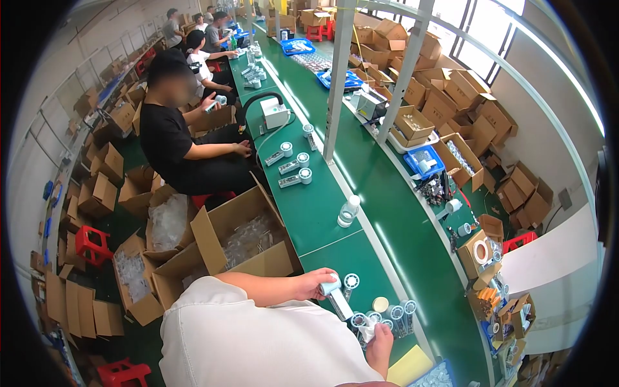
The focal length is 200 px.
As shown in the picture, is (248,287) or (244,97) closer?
(248,287)

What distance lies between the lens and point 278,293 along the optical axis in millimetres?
469

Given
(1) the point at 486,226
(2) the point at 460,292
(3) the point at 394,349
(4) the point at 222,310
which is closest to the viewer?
(4) the point at 222,310

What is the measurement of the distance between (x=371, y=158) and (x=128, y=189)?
2.178 meters

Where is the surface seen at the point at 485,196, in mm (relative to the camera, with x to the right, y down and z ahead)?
(2437, -12, 1912)

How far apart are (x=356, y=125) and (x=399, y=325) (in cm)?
117.9

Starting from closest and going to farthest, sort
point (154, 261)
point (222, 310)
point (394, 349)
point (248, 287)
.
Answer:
point (222, 310)
point (248, 287)
point (394, 349)
point (154, 261)

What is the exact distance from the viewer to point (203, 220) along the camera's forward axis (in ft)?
3.017

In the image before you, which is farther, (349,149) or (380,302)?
(349,149)

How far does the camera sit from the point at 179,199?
1.418 m

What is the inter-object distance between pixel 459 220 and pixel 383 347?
31.96 inches

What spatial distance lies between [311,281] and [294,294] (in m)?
0.060

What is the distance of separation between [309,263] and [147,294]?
1.270 metres

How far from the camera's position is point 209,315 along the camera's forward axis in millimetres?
179

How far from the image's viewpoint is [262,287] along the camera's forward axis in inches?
17.76

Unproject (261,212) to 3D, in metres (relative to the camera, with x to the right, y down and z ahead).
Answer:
(-0.352, 0.115, 1.428)

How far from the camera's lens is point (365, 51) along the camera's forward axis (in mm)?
3138

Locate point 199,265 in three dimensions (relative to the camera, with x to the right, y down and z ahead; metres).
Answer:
(-0.881, 0.551, 1.359)

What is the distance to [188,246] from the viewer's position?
1.132 meters

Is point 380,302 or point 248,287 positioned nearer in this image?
point 248,287

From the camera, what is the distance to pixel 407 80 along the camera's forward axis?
69.5 centimetres

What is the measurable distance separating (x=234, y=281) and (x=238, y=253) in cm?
93.3

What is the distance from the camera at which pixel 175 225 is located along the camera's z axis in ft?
4.235
